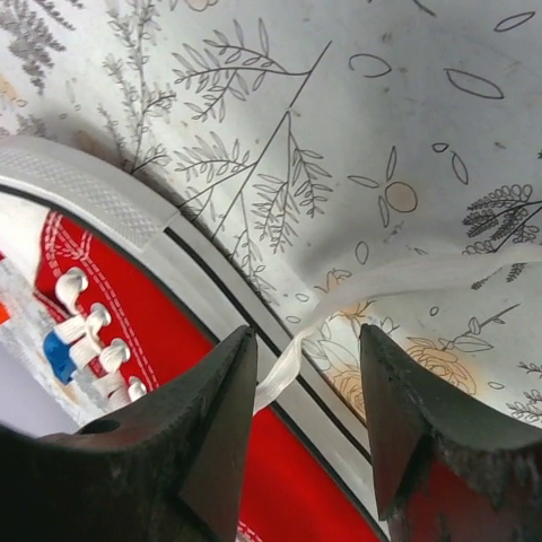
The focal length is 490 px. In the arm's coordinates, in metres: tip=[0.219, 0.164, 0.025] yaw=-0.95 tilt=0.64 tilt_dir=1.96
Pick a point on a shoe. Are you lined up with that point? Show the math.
Shoe: at (145, 294)
Where the gripper would land if lowered vertically: (342, 299)
Offset right in the image ≈ -0.066 m
Offset up in the image ≈ -0.009 m
Image right, in the arm's axes = (cos(yaw), sin(yaw)) = (cos(-0.95), sin(-0.95)) = (0.582, -0.813)
Image up, in the arm's axes = (-sin(yaw), cos(yaw)) = (0.813, 0.582)
Move = offset right × image right + offset up × image up = -0.066 × (0.582, -0.813) + (-0.009) × (0.813, 0.582) = (-0.046, 0.048) m
Target = tip + move = (0.219, 0.164) + (-0.046, 0.048) = (0.173, 0.212) m
Length of the move = √((-0.046)² + 0.048²) = 0.066 m
Lined up (within 0.02 m)? 0.066 ≥ 0.02, so no
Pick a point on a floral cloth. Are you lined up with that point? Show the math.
Floral cloth: at (364, 132)
Where the gripper would land if lowered vertically: (342, 299)
Offset right in the image ≈ 0.001 m
Offset up in the image ≈ 0.058 m
Image right, in the arm's axes = (cos(yaw), sin(yaw)) = (cos(-0.95), sin(-0.95)) = (0.582, -0.813)
Image up, in the arm's axes = (-sin(yaw), cos(yaw)) = (0.813, 0.582)
Move = offset right × image right + offset up × image up = 0.001 × (0.582, -0.813) + 0.058 × (0.813, 0.582) = (0.048, 0.033) m
Target = tip + move = (0.219, 0.164) + (0.048, 0.033) = (0.267, 0.197) m
Length of the move = √(0.048² + 0.033²) = 0.058 m
Lined up (within 0.02 m)? 0.058 ≥ 0.02, so no
